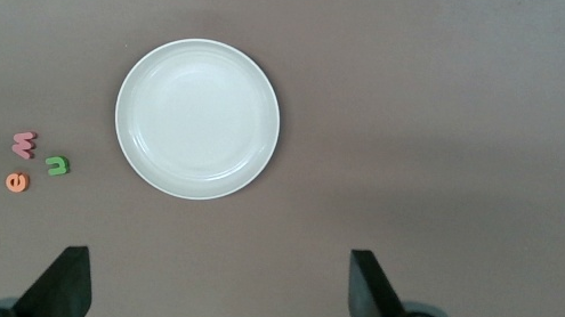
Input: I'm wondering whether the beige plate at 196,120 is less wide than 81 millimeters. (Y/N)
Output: N
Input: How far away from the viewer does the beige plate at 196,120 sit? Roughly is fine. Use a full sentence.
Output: The beige plate at 196,120 lies at roughly 554 millimeters from the camera.
